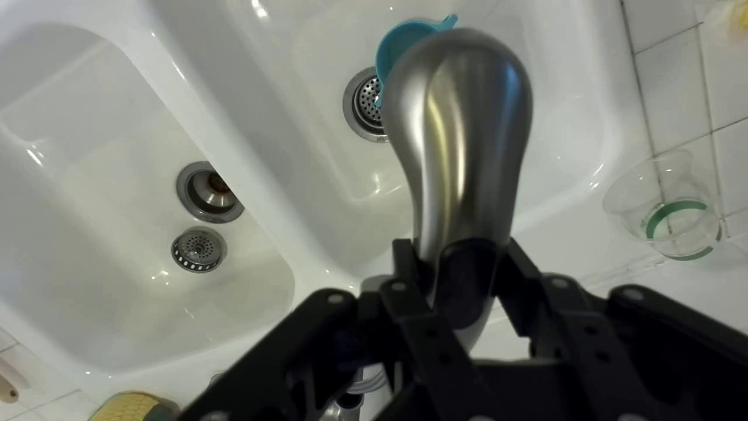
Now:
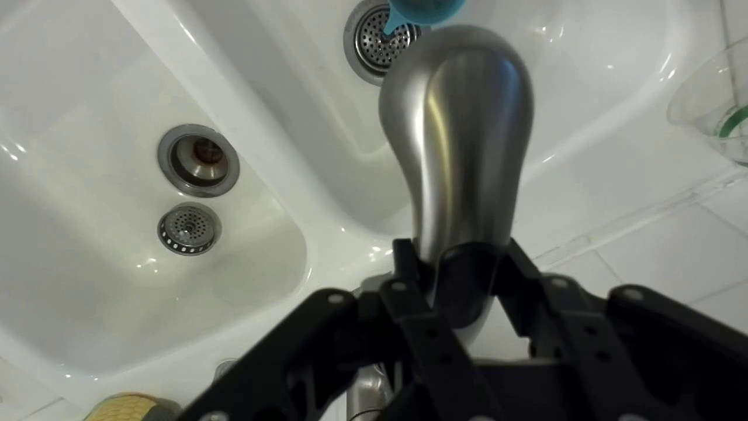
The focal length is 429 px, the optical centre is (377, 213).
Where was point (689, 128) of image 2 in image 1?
[622, 217]
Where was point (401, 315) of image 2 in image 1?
on the gripper
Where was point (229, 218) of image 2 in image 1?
[234, 243]
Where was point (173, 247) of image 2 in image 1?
[183, 264]
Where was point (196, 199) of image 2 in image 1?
[207, 224]
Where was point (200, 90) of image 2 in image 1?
[213, 154]
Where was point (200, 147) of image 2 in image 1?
[214, 178]
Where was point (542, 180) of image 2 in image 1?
hidden
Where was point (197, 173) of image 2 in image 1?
[210, 201]
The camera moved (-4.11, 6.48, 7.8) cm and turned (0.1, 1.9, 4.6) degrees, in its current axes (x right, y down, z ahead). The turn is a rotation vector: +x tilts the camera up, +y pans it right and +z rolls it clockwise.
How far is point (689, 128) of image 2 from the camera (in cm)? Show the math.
Match in image 1: (622, 217)
Lens distortion: small
With the camera's turn undone = (622, 217) rotated by (-0.1, -1.9, -4.6) degrees = (603, 199)
Disparity in x = 603 − 689 = -86 px
Pixels from centre = 603 − 377 = 226 px
Depth = (focal length × move right − pixels from centre × move ahead) / disparity = (429 × (-4.11) − 226 × 7.8) / (-86) = (-1763.19 − 1762.8) / (-86) = -3525.99 / (-86) = 41.0 cm
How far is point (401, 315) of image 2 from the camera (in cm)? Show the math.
Match in image 1: it moves with the camera, so can't triangulate
Depth by eye ≈ 10.8 cm
